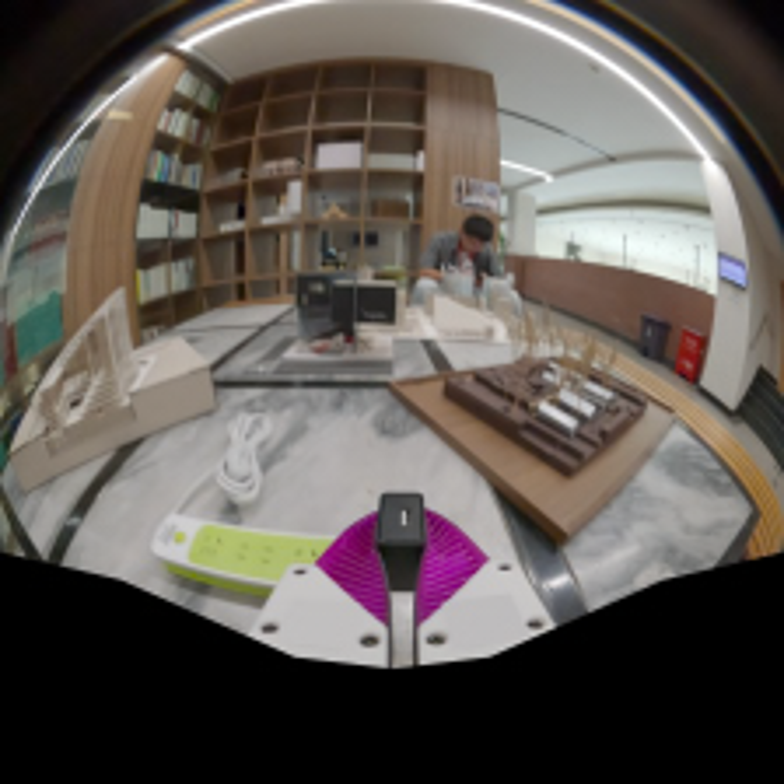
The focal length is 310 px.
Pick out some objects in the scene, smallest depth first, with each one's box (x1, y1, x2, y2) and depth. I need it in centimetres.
- green and white power strip: [150, 514, 332, 595], 20.9 cm
- brown architectural model: [444, 357, 648, 476], 46.0 cm
- beige architectural model: [430, 294, 494, 340], 113.6 cm

